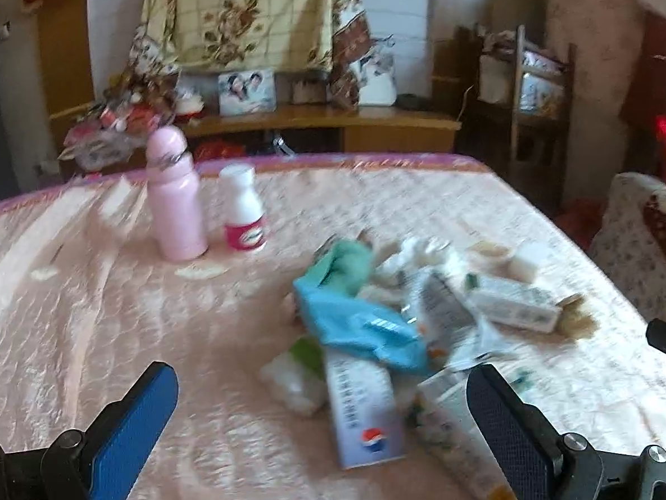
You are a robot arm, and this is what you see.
> Determine whether the white bottle at (x=244, y=211) is wider than 21 millimetres.
yes
> In this picture, how far from the camera is the pink bottle at (x=179, y=227)?
The depth is 391 millimetres.
> The white bottle at (x=244, y=211): how long?
Best guess, 106 millimetres.
> Say which is more distant from the camera: the white bottle at (x=244, y=211) or the green cloth at (x=344, y=270).
The white bottle is further away.
